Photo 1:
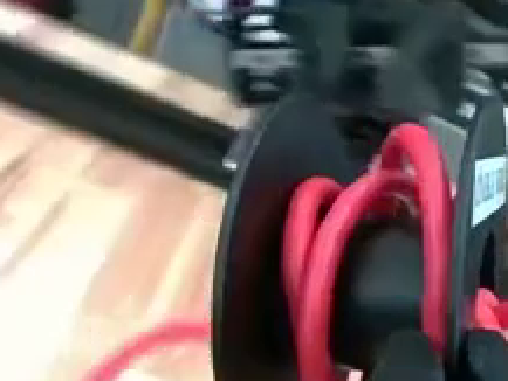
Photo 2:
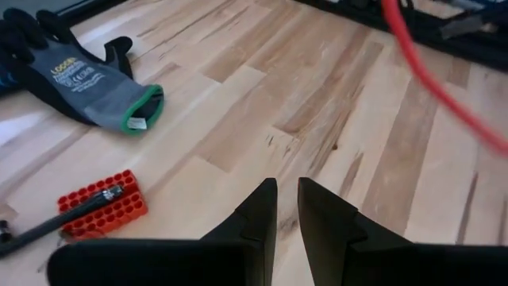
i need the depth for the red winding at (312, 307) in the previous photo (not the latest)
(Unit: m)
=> Its depth is about 0.114 m.
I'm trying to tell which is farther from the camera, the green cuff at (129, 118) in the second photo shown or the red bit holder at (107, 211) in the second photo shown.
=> The green cuff is the farther one.
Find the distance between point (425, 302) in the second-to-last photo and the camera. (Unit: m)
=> The depth is 0.104 m.
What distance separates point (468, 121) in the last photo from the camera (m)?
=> Its depth is about 0.335 m.
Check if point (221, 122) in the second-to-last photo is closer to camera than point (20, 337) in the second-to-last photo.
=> No.
